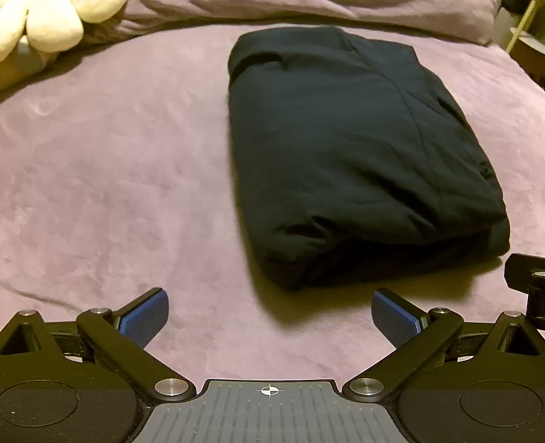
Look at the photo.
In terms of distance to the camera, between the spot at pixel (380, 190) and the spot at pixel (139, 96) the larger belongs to the spot at pixel (139, 96).
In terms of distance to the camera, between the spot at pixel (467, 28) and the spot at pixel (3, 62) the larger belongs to the spot at pixel (467, 28).
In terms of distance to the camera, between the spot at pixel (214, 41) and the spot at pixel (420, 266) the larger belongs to the spot at pixel (214, 41).
